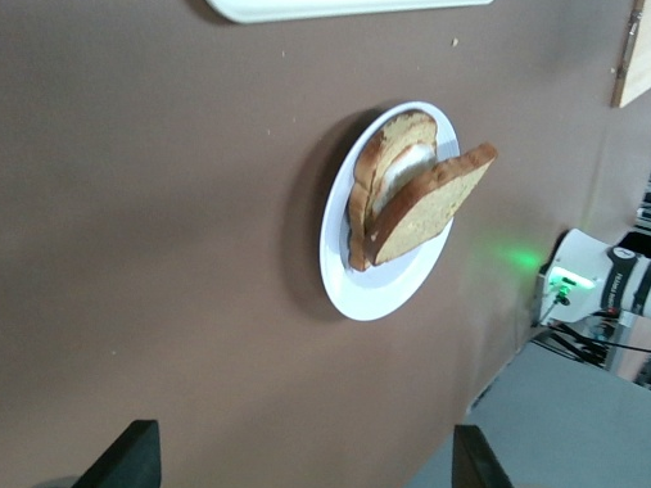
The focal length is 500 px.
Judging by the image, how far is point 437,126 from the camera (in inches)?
17.97

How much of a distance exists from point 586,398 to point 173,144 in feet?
3.380

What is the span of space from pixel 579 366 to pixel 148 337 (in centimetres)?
104.9

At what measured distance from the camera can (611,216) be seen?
126.3cm

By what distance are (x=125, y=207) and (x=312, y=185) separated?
0.549 feet

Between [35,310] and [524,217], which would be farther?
[524,217]

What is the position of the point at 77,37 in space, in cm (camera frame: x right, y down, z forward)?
(-13.3, -11.1, 27.3)

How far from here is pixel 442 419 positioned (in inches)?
33.22

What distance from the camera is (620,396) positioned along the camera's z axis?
1037 mm

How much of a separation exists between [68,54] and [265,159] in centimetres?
15.4

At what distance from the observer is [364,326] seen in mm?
569

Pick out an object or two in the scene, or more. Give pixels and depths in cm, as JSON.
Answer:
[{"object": "plate", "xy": [367, 296], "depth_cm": 51.1}]

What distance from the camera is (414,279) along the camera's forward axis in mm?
559

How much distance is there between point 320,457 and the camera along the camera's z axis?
1.935 ft

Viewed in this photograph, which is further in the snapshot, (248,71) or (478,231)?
(478,231)

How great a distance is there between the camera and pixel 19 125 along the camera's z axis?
0.873 ft

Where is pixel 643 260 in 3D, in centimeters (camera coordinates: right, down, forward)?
(60.6, 3.0, 92.4)

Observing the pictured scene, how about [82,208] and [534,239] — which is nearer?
[82,208]
